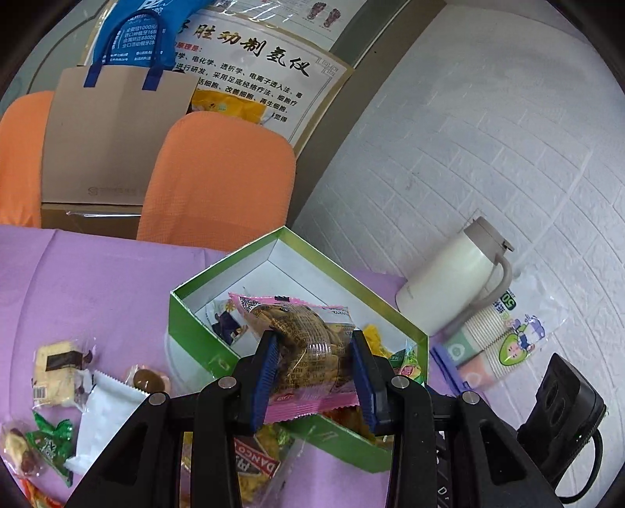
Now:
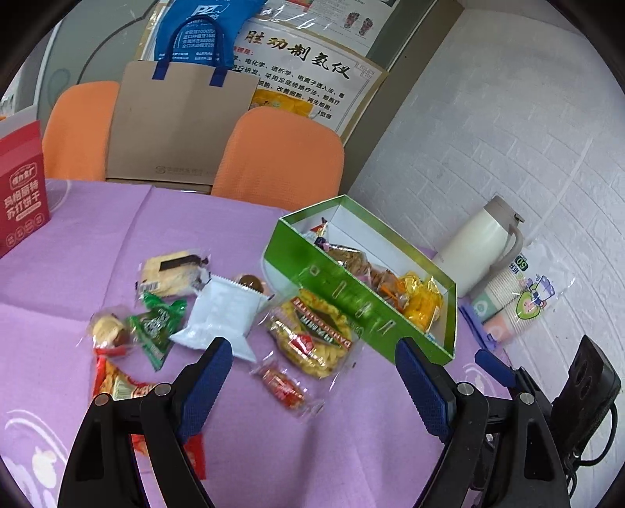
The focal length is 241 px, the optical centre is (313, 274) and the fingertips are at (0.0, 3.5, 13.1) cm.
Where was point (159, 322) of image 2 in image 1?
[49, 450]
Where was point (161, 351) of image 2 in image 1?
[64, 476]
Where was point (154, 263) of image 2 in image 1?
[43, 356]
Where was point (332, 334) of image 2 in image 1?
[249, 457]
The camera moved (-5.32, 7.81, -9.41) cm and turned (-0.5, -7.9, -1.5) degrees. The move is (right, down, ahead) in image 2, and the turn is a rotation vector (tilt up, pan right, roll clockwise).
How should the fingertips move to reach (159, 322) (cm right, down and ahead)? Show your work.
Match in image 1: (49, 450)
Lens distortion: too large to triangulate
Depth ≈ 16.6 cm
Right of the camera ≈ -12.7 cm
Down from the camera ≈ 3.9 cm
From the fingertips = (right, down, depth) - fingertips = (-12.7, 3.9, 16.6) - (0.0, 3.5, 13.1) = (-12.7, 0.4, 3.5) cm
Would the fingertips close on that exact spot? no
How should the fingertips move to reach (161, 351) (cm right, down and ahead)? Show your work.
Match in image 1: (64, 476)
Lens distortion: too large to triangulate
Depth ≈ 16.7 cm
Right of the camera ≈ -12.9 cm
Down from the camera ≈ 6.5 cm
From the fingertips = (right, down, depth) - fingertips = (-12.9, 6.5, 16.7) - (0.0, 3.5, 13.1) = (-12.9, 3.0, 3.6) cm
Would the fingertips close on that exact spot? no
